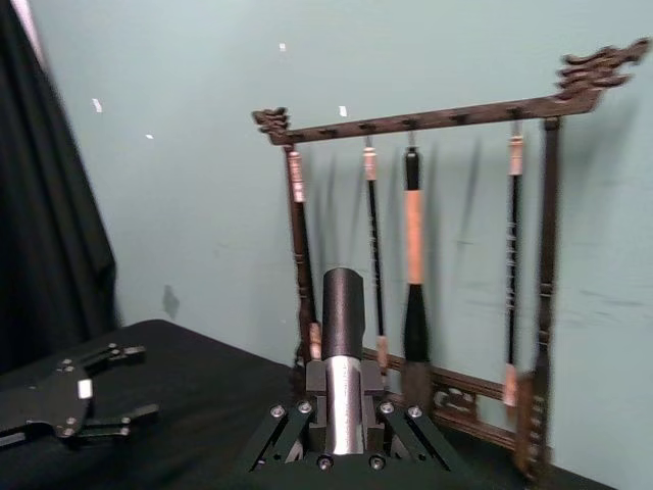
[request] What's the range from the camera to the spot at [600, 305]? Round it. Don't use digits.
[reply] Thirty-three centimetres.
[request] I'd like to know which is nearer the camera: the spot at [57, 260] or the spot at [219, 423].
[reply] The spot at [219, 423].
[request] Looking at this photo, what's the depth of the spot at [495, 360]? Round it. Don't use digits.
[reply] Forty centimetres.
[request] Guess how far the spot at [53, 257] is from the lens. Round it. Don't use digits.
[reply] Eighty-eight centimetres.
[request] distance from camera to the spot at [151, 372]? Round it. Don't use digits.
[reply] Sixty-four centimetres.
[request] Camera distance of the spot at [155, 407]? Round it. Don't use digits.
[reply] Thirty-five centimetres.
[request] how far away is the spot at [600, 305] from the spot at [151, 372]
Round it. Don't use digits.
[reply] Sixty-one centimetres.
